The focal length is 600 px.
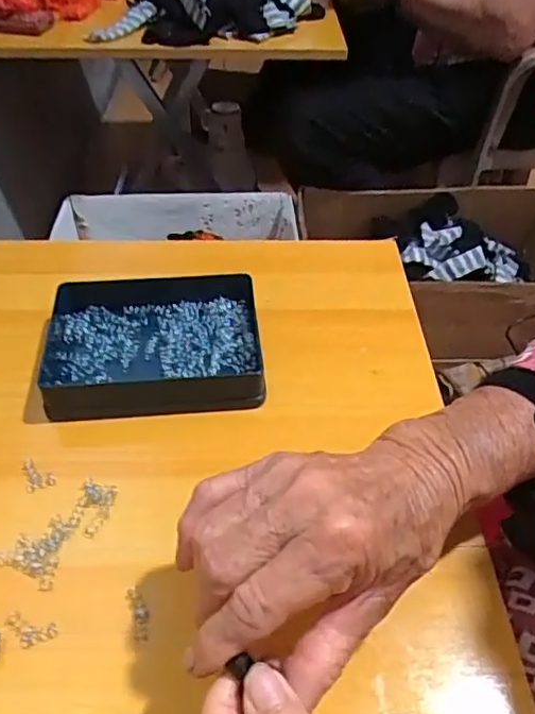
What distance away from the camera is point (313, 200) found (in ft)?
3.45

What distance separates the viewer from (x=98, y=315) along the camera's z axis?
457mm

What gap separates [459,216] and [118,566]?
951 millimetres

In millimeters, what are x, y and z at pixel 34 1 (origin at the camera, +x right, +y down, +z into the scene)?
(-370, -564, 955)

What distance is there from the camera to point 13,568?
324 mm

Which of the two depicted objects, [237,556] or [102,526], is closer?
[237,556]

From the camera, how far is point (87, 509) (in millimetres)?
349

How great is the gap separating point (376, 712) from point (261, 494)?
124 millimetres

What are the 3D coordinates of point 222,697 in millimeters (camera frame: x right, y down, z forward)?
(-18, 133, 233)

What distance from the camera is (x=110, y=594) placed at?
0.32 metres

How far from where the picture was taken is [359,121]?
3.321ft

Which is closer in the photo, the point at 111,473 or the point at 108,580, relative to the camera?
the point at 108,580

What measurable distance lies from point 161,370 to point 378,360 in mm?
156

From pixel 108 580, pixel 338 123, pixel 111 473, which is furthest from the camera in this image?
pixel 338 123

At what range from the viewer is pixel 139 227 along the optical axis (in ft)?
3.55

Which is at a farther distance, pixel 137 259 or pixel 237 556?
pixel 137 259

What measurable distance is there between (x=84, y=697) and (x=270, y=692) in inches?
4.30

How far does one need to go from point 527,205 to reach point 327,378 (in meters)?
0.83

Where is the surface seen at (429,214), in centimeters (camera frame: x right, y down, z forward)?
(29.2, -25.7, 108.7)

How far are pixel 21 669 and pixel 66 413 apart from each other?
0.15 metres

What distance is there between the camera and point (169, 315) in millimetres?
460

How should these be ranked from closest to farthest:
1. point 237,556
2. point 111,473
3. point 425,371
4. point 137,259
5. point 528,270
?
point 237,556
point 111,473
point 425,371
point 137,259
point 528,270

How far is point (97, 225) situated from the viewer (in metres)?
1.06
